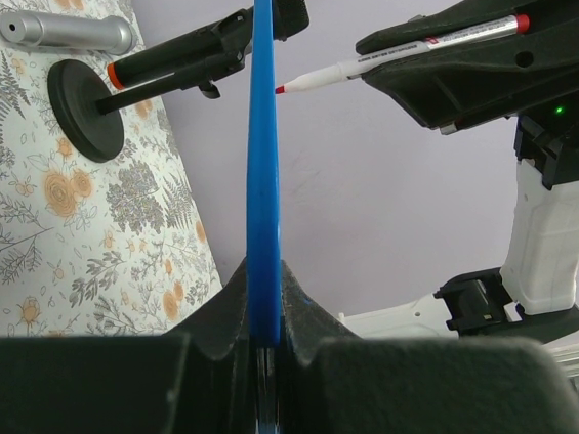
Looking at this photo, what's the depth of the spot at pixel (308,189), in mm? 777 mm.
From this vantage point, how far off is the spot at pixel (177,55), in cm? 44.6 cm.
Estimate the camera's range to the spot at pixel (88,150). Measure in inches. 16.4 in.
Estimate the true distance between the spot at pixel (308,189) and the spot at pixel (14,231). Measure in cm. 54.3 cm.
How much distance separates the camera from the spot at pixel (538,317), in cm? 45.0 cm.
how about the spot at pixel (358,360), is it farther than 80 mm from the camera Nope.
